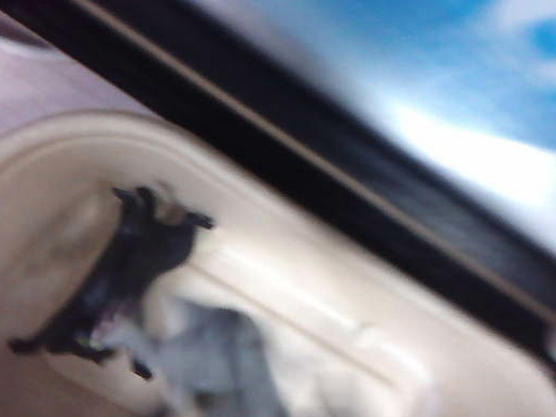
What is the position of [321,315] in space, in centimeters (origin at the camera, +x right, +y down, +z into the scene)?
(1.6, 3.8, 17.8)

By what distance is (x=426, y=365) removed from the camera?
0.185 m

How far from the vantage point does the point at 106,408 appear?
0.556ft

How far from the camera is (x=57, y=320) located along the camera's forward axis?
0.165 m

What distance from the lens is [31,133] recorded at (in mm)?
123

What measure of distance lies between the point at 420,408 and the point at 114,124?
15.1cm

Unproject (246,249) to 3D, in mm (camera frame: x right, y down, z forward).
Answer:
(-11, 14, 168)

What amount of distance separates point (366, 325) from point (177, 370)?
0.226 feet

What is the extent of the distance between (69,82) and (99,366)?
96 millimetres

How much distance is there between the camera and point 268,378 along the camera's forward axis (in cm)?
17.8

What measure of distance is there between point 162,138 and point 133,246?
5.2cm

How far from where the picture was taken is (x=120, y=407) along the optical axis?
0.561 feet

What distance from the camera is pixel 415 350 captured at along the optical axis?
18.3cm

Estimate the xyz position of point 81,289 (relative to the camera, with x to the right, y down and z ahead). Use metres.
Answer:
(-0.064, 0.026, 0.166)

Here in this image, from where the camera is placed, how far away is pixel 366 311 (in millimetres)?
176

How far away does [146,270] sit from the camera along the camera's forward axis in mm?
169

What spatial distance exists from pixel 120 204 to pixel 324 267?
71 millimetres

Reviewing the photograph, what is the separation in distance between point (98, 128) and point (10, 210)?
36 mm
